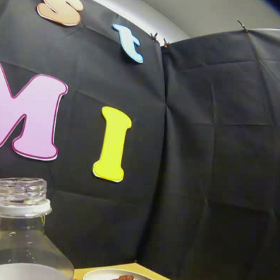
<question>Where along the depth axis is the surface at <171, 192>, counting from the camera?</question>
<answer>Maybe 42.2 inches.</answer>
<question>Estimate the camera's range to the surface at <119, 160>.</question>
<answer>34.5 inches from the camera.</answer>
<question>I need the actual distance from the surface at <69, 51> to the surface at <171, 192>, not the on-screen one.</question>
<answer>Somewhere around 31.3 inches.</answer>
